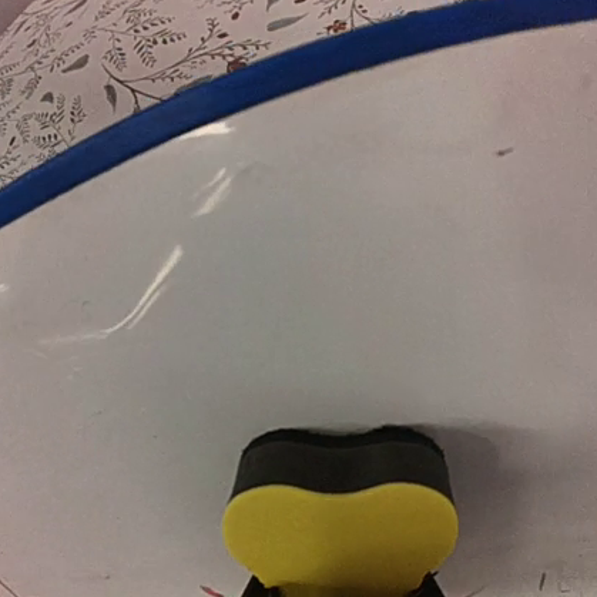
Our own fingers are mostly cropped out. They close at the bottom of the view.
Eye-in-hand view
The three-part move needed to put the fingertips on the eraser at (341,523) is 0.0 in to the left, 1.1 in up and 0.4 in back.
